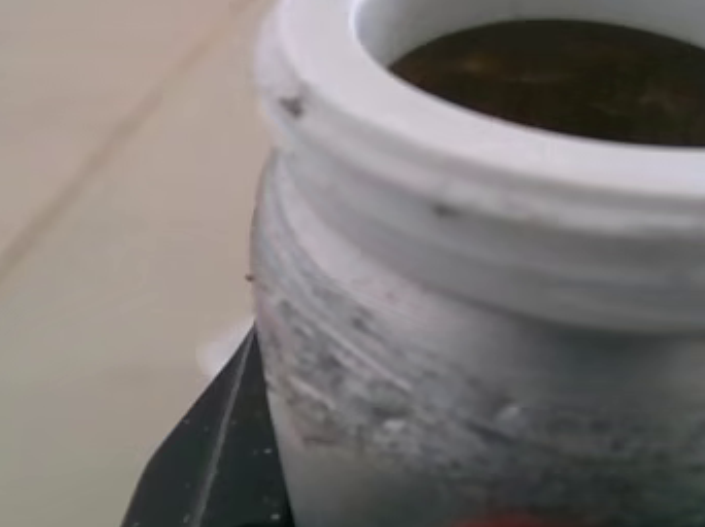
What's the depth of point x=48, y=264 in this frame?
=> Point x=48, y=264 sits about 0.344 metres away.
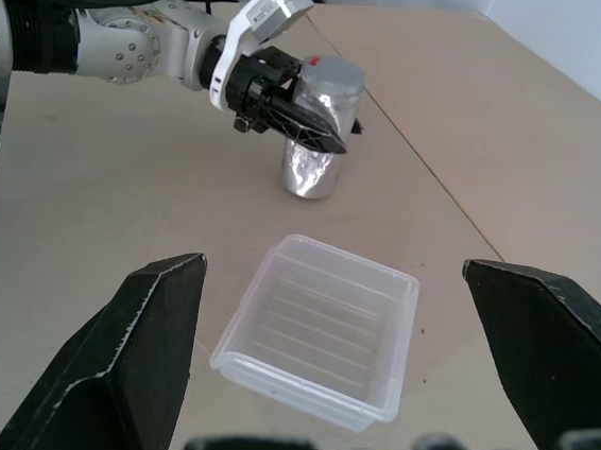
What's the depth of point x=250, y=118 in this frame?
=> Point x=250, y=118 sits about 0.326 metres away.
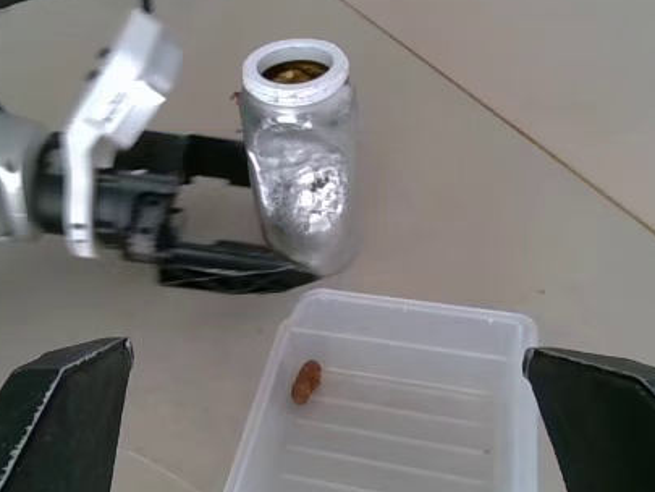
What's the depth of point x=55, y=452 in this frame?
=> Point x=55, y=452 sits about 0.068 metres away.
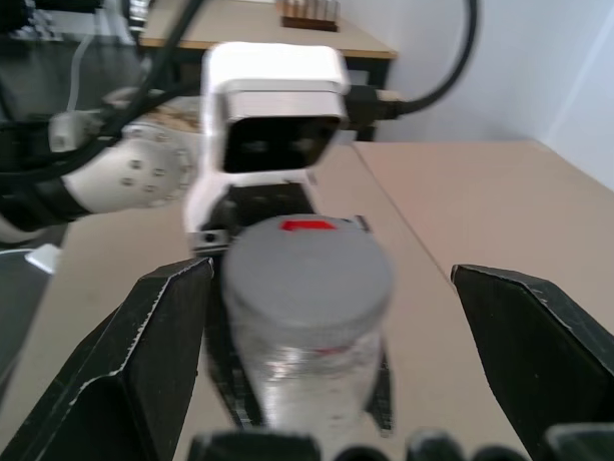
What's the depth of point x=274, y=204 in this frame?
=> Point x=274, y=204 sits about 0.161 metres away.
